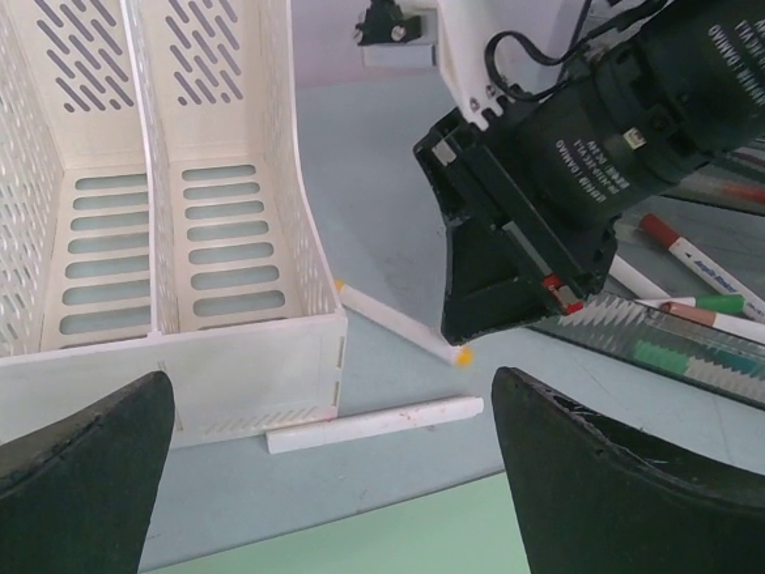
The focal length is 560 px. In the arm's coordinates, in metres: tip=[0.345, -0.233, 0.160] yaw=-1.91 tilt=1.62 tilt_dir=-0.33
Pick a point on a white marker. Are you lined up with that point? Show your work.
White marker: at (714, 275)
Spot straight below the gripper: (311, 573)
Gap right in the image ≈ 0.274 m
Gap up in the image ≈ 0.195 m
Image right, in the arm's axes = (cos(yaw), sin(yaw)) = (cos(-1.91), sin(-1.91)) = (-0.333, -0.943)
Image up, in the arm's axes = (-sin(yaw), cos(yaw)) = (0.943, -0.333)
Move = gap right × image right + gap up × image up = 0.274 × (-0.333, -0.943) + 0.195 × (0.943, -0.333) = (0.093, -0.323) m
Goal = tip + move = (0.345, -0.233) + (0.093, -0.323) = (0.438, -0.556) m
Length of the move = √(0.093² + (-0.323)²) = 0.336 m
Lined up (within 0.02 m)? 0.336 ≥ 0.02, so no
